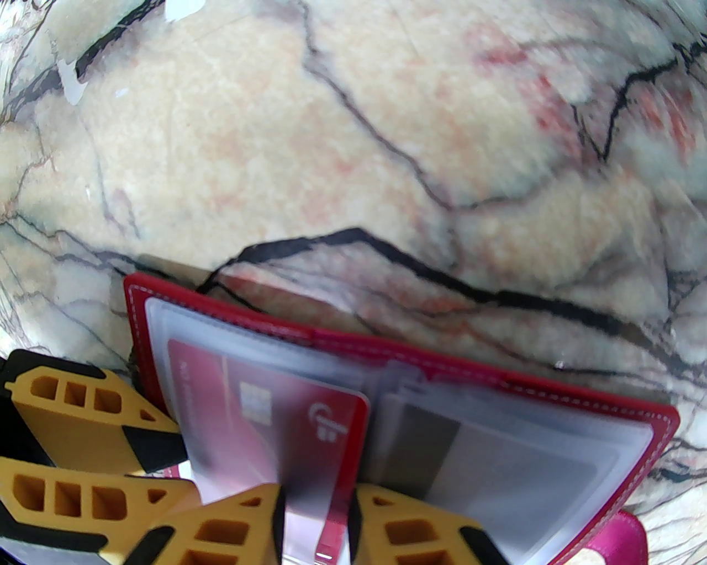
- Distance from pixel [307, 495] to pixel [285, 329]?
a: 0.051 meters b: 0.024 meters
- a
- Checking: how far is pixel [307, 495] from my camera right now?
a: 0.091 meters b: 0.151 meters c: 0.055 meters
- a
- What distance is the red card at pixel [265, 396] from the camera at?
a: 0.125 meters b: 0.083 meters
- b
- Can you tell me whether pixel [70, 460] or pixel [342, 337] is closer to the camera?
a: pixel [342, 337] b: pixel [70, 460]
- a
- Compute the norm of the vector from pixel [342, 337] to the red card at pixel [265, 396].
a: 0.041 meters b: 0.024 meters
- b
